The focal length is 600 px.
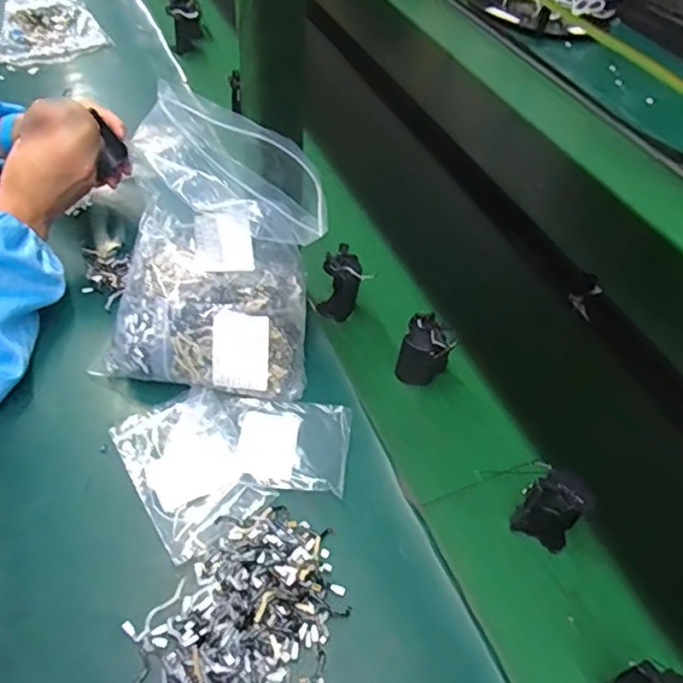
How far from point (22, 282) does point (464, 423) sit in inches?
17.79

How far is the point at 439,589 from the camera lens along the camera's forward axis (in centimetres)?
45.9

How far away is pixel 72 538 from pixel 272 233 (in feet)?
0.97

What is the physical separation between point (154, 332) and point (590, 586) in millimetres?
425

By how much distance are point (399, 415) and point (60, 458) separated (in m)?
0.31

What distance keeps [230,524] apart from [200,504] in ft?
0.11

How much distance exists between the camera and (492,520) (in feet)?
1.68

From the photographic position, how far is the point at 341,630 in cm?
43.8

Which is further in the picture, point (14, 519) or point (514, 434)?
point (514, 434)

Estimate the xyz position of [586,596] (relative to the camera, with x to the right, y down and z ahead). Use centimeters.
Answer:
(19.4, 20.2, 47.5)

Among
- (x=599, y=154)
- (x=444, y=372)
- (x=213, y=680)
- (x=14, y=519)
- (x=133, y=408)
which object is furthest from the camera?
(x=599, y=154)

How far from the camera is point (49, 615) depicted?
1.439ft

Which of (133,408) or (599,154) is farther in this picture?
(599,154)

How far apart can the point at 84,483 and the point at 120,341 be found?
0.420 feet

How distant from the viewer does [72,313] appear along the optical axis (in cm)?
62.7

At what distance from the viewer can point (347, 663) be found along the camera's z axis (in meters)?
0.42

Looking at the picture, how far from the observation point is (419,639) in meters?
0.44

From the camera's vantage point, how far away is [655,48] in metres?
1.28

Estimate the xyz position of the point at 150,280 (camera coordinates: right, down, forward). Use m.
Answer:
(-0.174, -0.056, 0.545)

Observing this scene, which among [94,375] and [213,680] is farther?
[94,375]

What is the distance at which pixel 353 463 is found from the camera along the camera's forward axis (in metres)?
0.52

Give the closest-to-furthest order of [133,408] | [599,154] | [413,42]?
[133,408]
[599,154]
[413,42]

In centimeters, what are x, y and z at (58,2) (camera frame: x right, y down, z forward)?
(-50.2, -60.0, 106.0)
